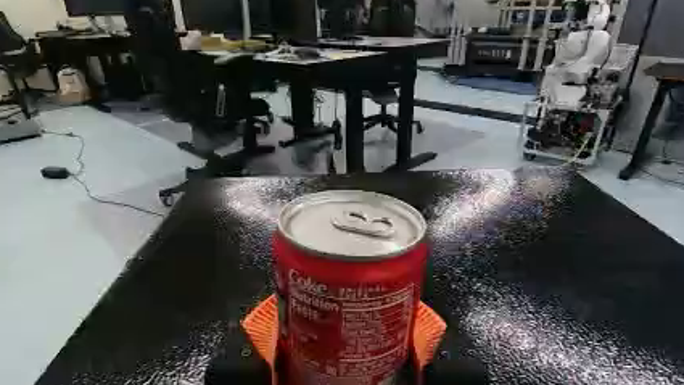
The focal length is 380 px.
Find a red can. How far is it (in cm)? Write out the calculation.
Position in the image: (332, 350)
Edge pixels: (279, 322), (412, 322)
Size in the image = 412 - 279 = 133 px
Physical size ≈ 4.9 cm
Distance = focal length * physical size / size in the image = 380 * 4.9 / 133 = 14.0 cm
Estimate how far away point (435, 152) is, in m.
2.920
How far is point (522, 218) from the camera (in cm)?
37.2
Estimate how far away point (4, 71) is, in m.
4.605
